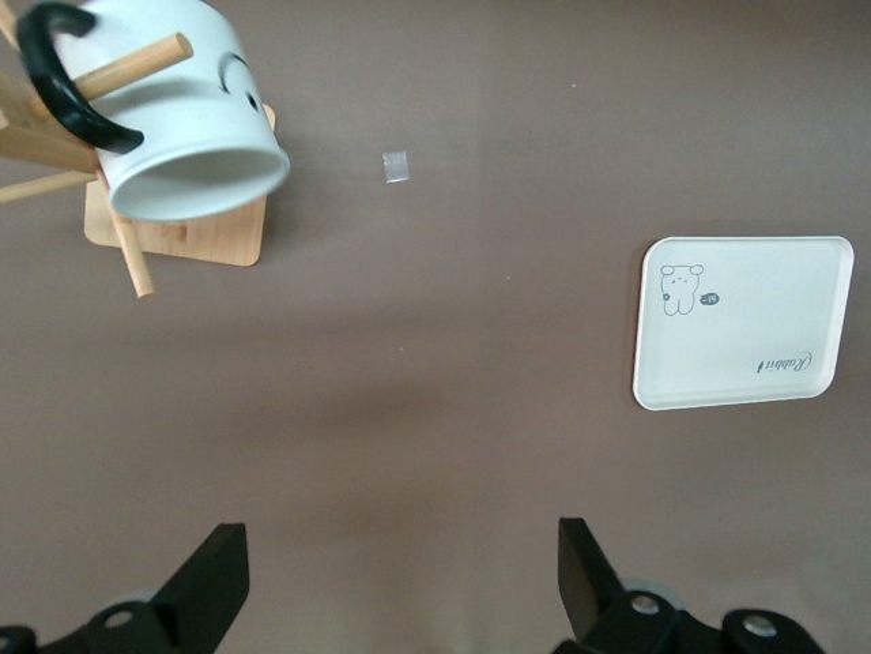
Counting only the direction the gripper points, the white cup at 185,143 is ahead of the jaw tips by 3.7 in.
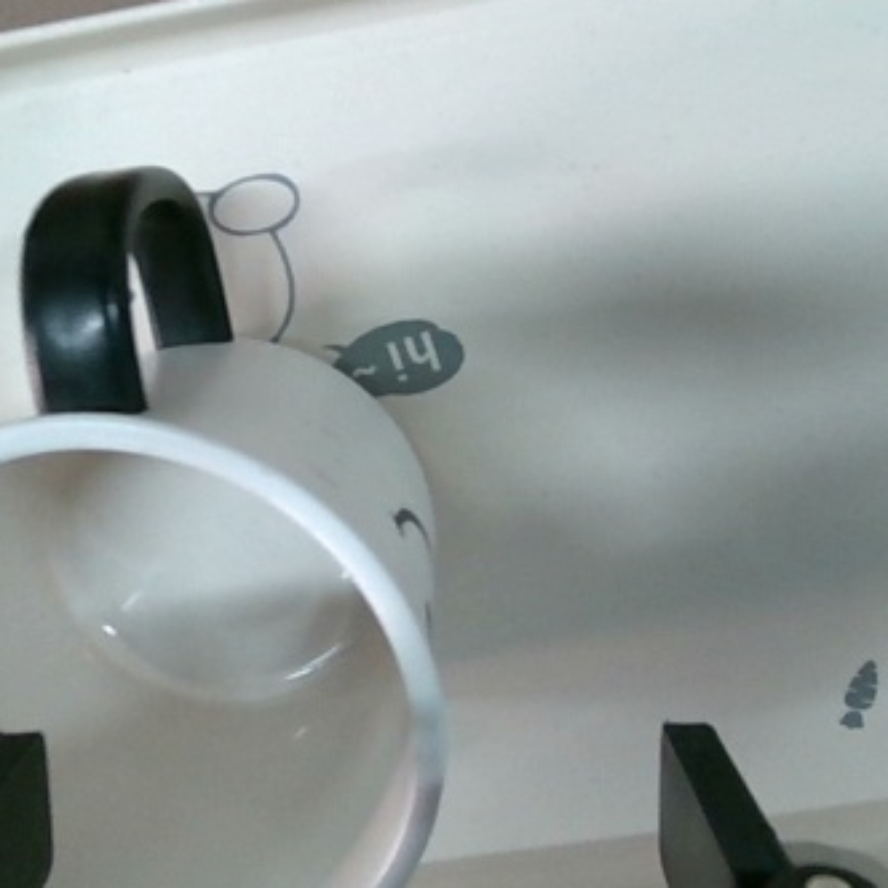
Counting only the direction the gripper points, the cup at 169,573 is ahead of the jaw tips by 2.8 in.
